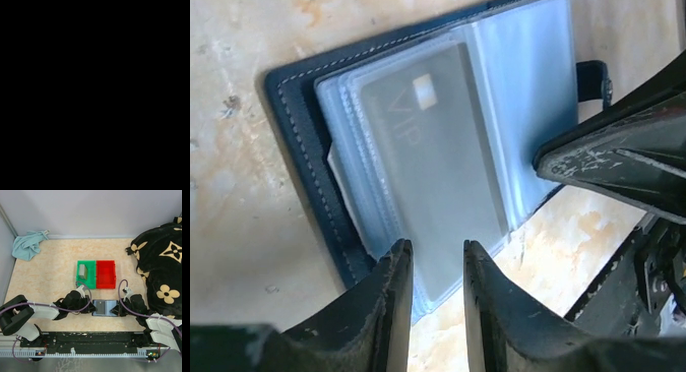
### How much space is there between your fingertips and the grey credit card located at (436,175)?
0.030 m

### Relative to the gripper, how far over to the left or right is the card holder located at (294,123)?
left 0.042 m

### What's the range from the camera to the card holder located at (294,123)?
0.128 m

